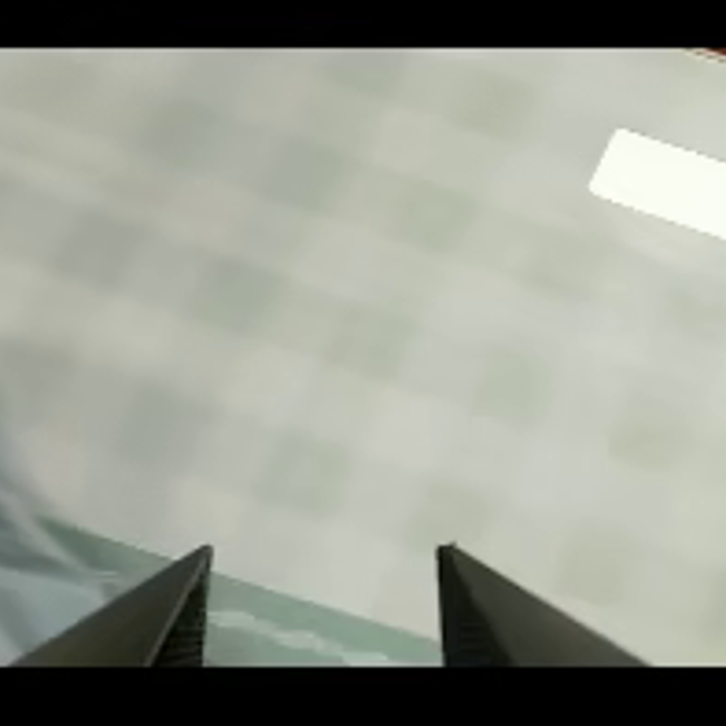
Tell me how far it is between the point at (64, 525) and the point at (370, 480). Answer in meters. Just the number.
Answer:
0.153
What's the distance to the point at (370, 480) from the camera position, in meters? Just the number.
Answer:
0.426
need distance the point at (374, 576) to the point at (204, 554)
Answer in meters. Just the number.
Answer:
0.238
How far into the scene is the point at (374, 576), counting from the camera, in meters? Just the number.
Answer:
0.412
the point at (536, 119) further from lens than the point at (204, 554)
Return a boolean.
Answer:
True
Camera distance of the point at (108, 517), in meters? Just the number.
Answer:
0.407
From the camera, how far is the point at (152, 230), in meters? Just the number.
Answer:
0.456
